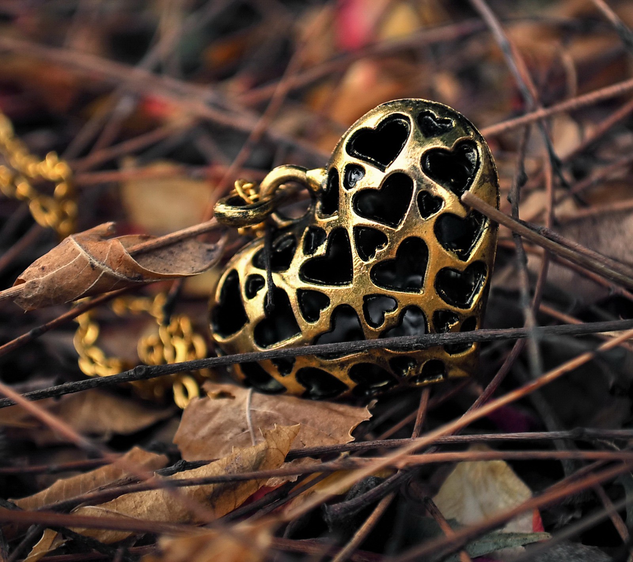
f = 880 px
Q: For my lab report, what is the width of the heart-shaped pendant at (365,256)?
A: 3.0cm
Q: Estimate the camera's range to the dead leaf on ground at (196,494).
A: 7.1cm
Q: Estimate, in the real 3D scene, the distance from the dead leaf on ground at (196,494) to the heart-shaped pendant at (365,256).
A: 2.4cm
